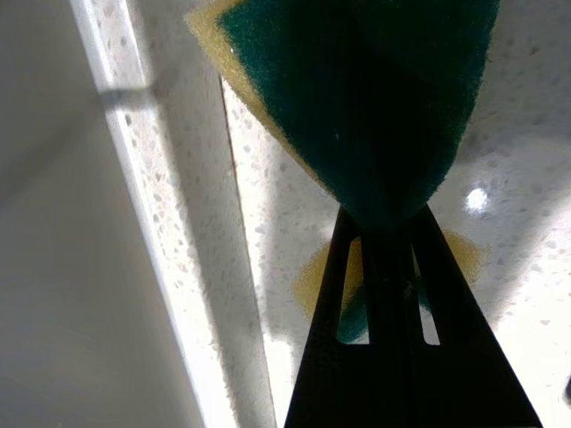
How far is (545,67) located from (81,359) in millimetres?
174

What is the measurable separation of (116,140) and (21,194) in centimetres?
3.4

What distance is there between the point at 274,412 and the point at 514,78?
0.249 metres

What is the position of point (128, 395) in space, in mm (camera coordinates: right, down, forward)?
(-58, 68, 190)

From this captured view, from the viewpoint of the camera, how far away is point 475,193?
6.93 inches

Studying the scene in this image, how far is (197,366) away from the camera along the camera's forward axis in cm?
22.5

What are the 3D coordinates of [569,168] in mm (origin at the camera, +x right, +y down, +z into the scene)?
(98, -16, 158)

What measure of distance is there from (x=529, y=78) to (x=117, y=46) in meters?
0.123

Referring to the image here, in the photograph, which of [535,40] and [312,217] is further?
[312,217]

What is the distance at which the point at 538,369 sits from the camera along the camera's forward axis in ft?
0.716

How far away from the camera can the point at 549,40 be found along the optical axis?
0.454 ft

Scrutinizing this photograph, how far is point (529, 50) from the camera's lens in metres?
0.142

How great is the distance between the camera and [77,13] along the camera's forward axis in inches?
5.26

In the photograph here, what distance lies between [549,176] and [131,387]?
172mm

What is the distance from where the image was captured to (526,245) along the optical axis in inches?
7.16

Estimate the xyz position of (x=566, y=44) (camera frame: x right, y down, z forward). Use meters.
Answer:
(0.084, -0.051, 0.137)

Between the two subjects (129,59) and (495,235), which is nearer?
(129,59)

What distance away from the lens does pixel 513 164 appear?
0.165 meters

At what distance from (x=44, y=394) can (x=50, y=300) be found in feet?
0.096

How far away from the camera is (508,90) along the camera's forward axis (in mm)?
151
